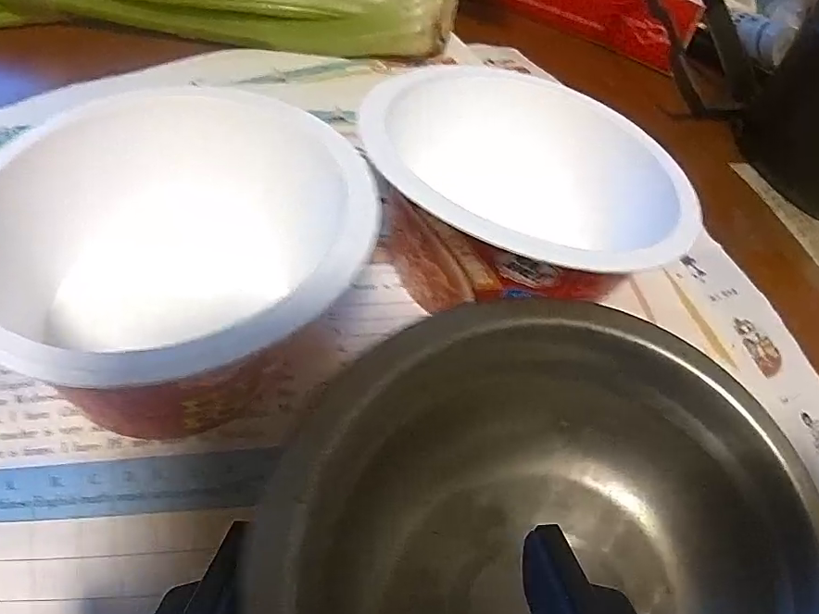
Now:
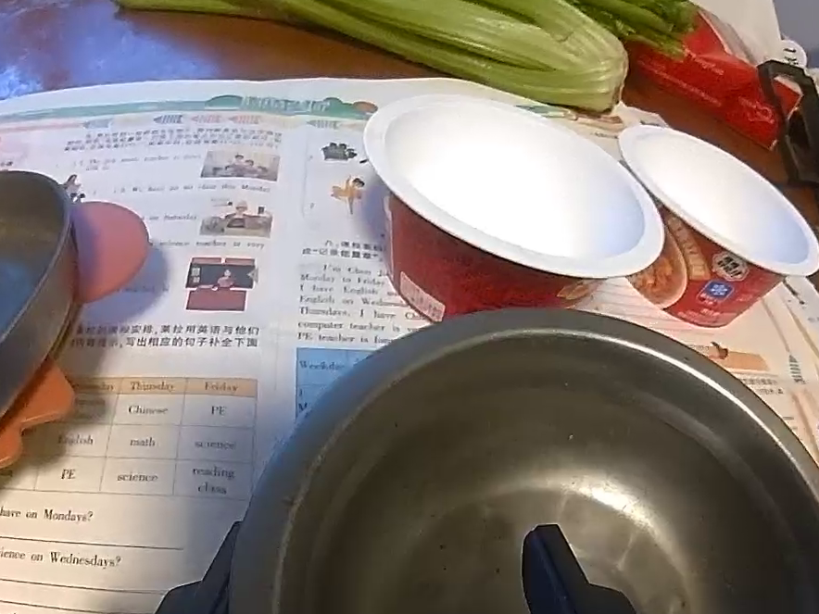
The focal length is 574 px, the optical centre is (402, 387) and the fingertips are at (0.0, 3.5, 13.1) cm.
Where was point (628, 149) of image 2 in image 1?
[379, 109]
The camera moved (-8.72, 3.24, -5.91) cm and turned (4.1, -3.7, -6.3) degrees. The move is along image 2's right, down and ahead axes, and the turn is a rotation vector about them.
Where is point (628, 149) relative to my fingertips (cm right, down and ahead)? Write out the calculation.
Match in image 1: (379, 109)
Lens distortion: too large to triangulate
Depth by eye ≈ 22.0 cm
Right of the camera ≈ 9.8 cm
Down from the camera ≈ -10.3 cm
From the fingertips = (right, down, depth) - fingertips = (9.8, -10.3, 22.0) - (0.0, 3.5, 13.1) = (9.8, -13.8, 8.9) cm
Would closing now pinch that exact spot? no
